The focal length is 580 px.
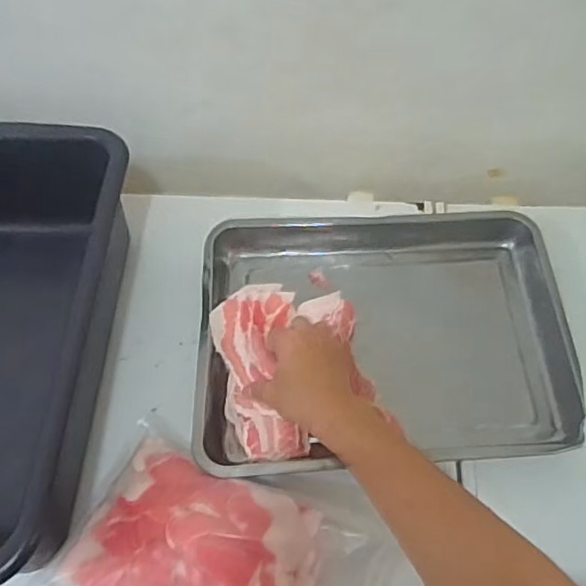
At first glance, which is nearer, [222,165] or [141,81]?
[141,81]

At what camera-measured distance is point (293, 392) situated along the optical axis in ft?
1.812

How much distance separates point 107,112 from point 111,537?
588mm

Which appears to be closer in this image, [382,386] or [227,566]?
[227,566]

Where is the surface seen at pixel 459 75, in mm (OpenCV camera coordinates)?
(247, -313, 865)

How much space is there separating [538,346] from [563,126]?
1.236ft

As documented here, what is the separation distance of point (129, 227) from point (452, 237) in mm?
445

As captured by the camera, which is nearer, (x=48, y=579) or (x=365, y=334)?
(x=48, y=579)

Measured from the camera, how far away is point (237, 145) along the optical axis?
92.4cm

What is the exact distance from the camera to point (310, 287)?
78.8 cm

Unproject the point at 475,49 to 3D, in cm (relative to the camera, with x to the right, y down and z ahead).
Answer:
(26.5, -34.4, 84.7)

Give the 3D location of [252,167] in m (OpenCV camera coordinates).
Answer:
(-0.058, -0.192, 0.948)

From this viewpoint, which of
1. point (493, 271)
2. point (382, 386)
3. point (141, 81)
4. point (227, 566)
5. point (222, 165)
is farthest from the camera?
point (222, 165)

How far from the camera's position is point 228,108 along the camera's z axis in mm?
884

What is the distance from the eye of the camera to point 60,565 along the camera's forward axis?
56.8 centimetres

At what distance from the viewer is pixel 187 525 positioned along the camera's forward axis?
1.783ft

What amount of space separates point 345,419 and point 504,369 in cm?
27.9

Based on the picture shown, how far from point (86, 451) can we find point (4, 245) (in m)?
0.339

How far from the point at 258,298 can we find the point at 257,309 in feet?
0.054

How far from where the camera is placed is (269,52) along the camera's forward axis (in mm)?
823

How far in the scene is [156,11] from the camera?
2.612 ft

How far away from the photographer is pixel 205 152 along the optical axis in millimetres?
935

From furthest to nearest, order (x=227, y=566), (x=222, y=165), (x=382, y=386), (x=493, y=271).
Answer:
1. (x=222, y=165)
2. (x=493, y=271)
3. (x=382, y=386)
4. (x=227, y=566)
